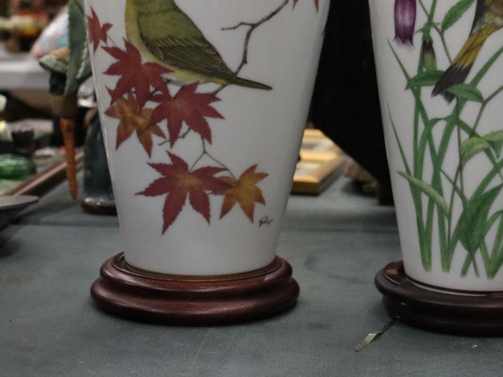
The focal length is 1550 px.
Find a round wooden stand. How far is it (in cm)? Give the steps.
Position in the image: (193, 295)
Edge pixels: (90, 293), (298, 295)
Span in pixels = √((298 − 90)² + (295 − 293)²) = 208 px
True span ≈ 12.7 cm
Depth = focal length × true span ÷ span in pixels = 1550 × 12.7 ÷ 208 = 94.6 cm
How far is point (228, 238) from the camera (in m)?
0.953
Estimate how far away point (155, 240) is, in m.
0.949
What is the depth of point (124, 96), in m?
0.935
